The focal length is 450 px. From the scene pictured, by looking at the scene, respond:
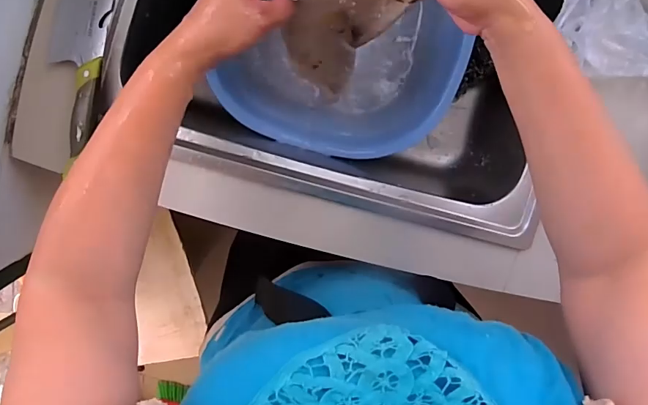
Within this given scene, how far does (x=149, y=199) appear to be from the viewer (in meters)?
0.332

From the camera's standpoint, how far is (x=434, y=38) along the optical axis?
0.565 metres

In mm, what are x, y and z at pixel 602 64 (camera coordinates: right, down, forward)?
(302, -150, 408)

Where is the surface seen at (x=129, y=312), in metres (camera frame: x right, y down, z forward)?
(-0.150, 0.085, 0.317)

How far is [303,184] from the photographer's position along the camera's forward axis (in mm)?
454

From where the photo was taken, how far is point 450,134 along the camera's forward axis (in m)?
0.639

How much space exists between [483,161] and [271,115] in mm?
287

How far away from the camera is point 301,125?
1.843 feet

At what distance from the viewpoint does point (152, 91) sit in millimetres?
304

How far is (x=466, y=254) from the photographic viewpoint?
0.478 meters

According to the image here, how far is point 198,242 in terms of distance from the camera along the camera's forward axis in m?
1.126

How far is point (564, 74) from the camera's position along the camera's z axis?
252 millimetres

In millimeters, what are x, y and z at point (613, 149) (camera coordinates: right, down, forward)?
(188, -33, 249)
